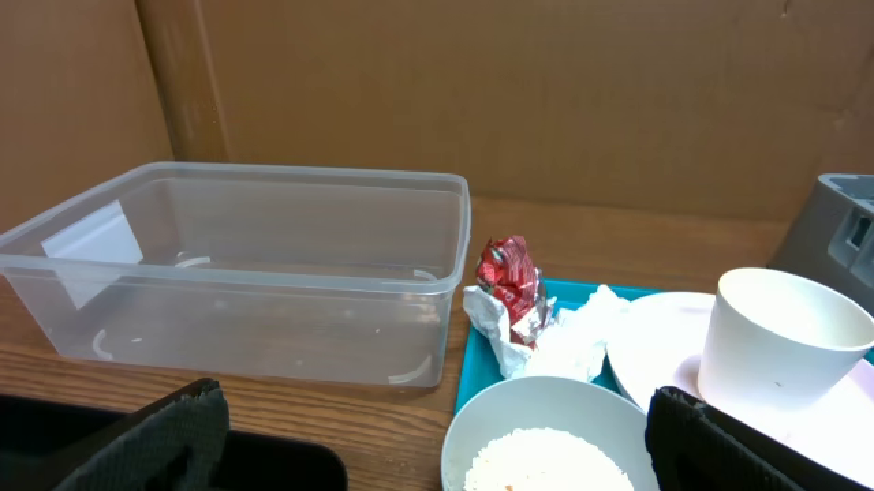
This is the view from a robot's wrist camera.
Which way should the round pinkish-white plate at (657, 343) slide to reach the nearer side edge of the photo, left or right?
right
Does the round pinkish-white plate at (657, 343) appear somewhere other than right of the photo's centre?
no
